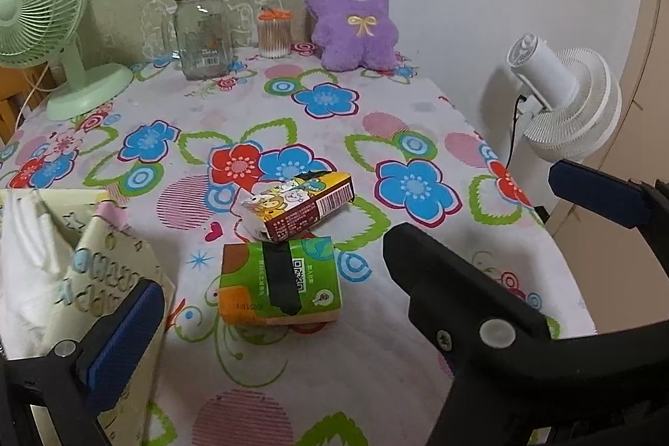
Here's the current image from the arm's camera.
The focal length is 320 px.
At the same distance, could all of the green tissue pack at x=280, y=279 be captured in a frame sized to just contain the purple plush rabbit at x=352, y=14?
yes
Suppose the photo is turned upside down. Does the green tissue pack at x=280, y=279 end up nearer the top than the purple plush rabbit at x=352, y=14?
yes
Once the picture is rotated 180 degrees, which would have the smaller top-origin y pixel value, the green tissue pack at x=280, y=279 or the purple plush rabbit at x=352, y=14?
the green tissue pack
